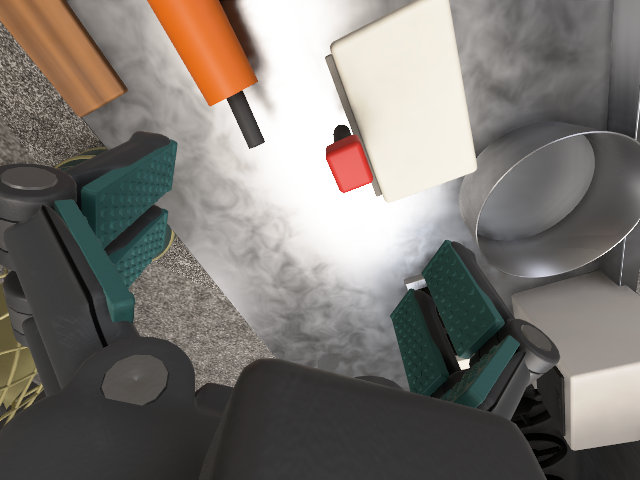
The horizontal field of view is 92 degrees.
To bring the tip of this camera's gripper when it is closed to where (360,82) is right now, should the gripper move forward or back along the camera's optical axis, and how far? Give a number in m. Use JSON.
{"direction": "forward", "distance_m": 0.252}

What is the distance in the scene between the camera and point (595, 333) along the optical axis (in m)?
0.590

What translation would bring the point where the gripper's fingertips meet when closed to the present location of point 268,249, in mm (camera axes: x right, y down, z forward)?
(-104, 19, 538)

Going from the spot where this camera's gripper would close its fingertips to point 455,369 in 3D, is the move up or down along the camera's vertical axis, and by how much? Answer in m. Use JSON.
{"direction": "down", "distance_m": 0.047}

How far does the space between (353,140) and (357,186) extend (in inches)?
1.92

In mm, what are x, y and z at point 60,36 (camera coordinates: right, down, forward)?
(-378, -297, 452)

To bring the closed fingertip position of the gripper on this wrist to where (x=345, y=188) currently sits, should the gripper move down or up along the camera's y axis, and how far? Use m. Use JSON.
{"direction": "up", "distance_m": 0.058}

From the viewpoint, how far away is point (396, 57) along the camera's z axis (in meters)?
0.372

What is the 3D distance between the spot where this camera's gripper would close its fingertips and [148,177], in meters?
0.063

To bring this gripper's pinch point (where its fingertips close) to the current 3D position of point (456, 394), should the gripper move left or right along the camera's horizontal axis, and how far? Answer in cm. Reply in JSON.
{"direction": "right", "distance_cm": 4.0}

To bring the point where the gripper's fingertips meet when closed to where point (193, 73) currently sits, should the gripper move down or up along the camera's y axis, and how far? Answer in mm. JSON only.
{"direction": "up", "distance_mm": 209}

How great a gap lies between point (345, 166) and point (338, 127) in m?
0.141

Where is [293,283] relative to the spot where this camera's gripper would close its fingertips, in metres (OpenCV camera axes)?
(-0.054, 0.101, 0.590)

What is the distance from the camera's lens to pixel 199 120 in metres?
0.530

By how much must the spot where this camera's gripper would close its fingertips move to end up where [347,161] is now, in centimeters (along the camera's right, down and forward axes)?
(3.7, -8.3, 18.9)

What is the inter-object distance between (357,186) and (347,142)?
0.157ft

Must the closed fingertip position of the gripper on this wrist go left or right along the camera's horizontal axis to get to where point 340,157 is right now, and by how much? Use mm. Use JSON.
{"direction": "right", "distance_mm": 29}

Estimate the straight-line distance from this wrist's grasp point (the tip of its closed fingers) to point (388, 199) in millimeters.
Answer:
363

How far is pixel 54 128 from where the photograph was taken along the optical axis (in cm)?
137.2

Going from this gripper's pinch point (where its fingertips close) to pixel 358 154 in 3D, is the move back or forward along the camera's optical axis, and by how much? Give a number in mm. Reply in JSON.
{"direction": "forward", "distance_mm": 185}
